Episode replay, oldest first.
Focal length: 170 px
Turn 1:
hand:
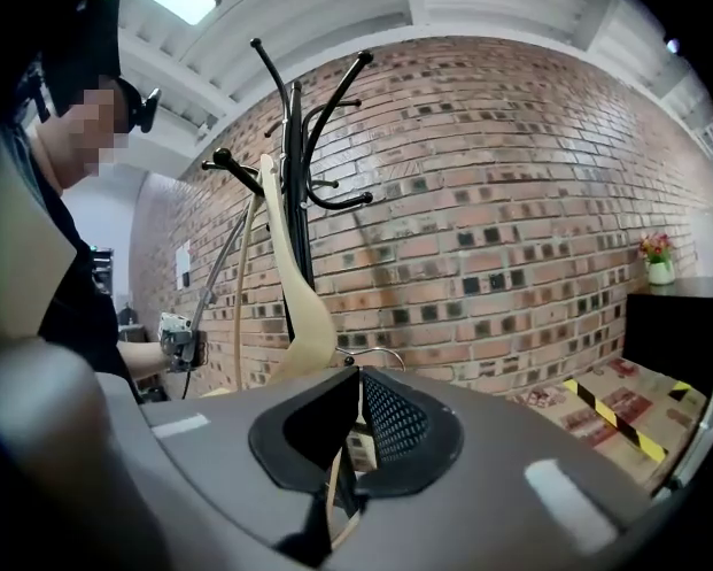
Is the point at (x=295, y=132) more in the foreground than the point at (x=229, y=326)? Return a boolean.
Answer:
true
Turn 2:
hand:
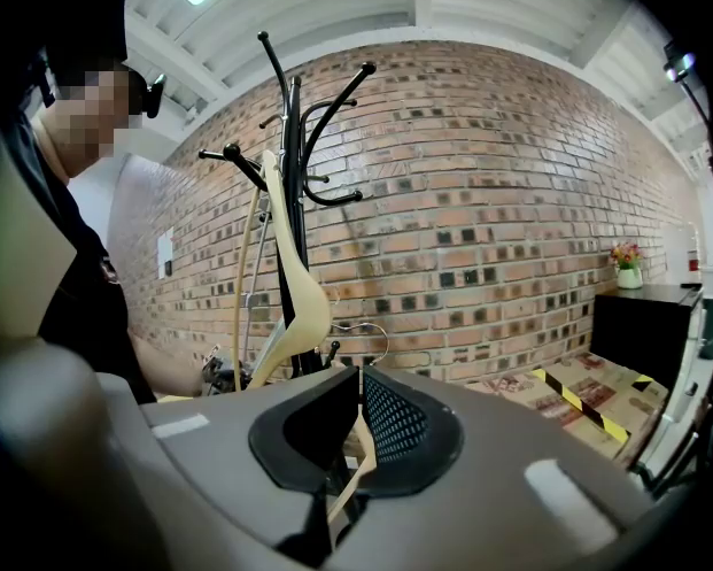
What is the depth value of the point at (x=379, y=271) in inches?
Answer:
About 20.1 inches from the camera.
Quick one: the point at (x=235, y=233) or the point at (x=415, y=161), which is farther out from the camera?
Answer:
It's the point at (x=235, y=233).
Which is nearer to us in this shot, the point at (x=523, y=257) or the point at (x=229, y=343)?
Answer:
The point at (x=523, y=257), I think.
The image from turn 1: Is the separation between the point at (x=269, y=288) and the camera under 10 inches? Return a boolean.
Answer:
false
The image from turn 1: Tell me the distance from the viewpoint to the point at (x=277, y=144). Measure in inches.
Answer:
I'd say 24.0 inches.
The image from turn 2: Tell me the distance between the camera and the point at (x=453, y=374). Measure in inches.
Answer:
Somewhere near 18.7 inches.
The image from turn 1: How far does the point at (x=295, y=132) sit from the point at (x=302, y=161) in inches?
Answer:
Just about 3.8 inches.
